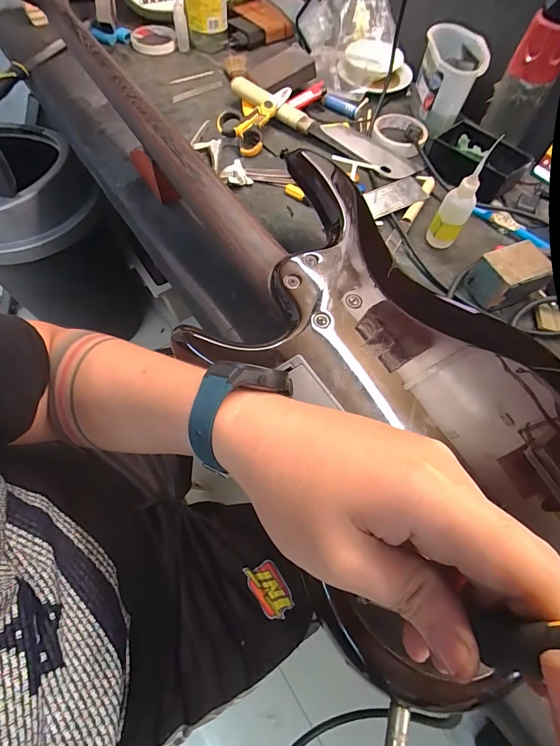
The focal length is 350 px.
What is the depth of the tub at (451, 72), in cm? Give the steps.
Endpoints: (461, 25), (434, 137)
Real size ~ 18.8 cm
Size in pixels = sqrt((461 - 434)**2 + (137 - 25)**2) = 115 px
Depth = focal length * real size / size in pixels = 350 * 18.8 / 115 = 57.2 cm
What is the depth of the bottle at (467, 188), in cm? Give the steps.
Endpoints: (502, 135), (438, 249)
Real size ~ 16.1 cm
Size in pixels = sqrt((502 - 438)**2 + (249 - 135)**2) = 131 px
Depth = focal length * real size / size in pixels = 350 * 16.1 / 131 = 43.0 cm
